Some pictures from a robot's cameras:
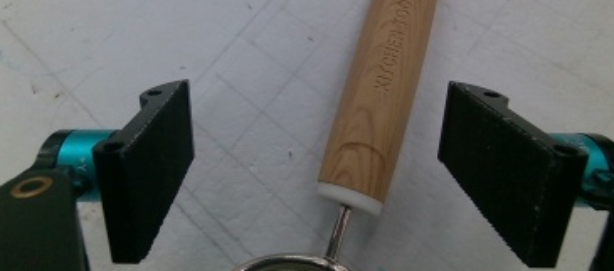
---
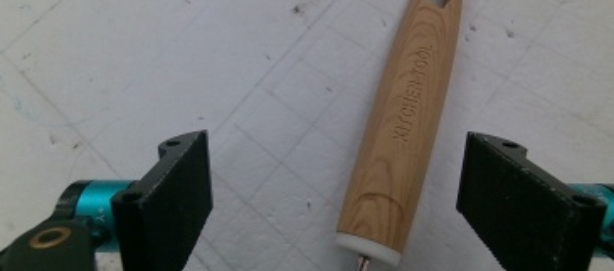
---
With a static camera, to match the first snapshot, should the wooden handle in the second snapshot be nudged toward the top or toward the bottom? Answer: toward the top
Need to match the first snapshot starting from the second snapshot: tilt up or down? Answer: down
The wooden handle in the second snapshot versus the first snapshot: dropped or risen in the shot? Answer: dropped
